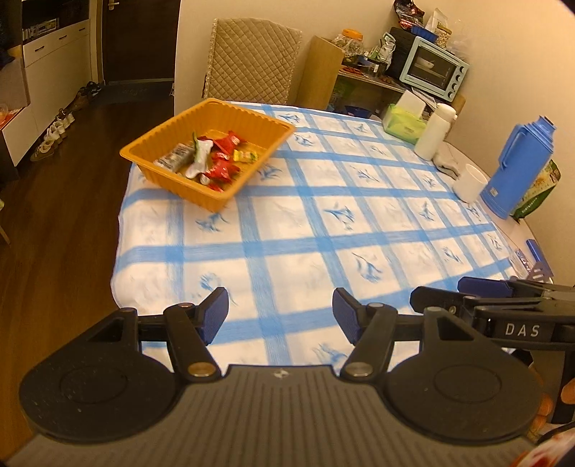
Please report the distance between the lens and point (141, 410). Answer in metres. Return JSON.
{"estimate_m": 0.041}
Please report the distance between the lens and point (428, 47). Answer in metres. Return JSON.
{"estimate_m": 1.031}
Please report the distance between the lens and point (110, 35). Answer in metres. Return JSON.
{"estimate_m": 1.923}
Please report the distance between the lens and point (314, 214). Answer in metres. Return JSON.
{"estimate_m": 0.454}
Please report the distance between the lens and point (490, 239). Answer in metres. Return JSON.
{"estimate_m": 0.538}
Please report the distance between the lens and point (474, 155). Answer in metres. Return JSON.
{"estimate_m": 1.231}
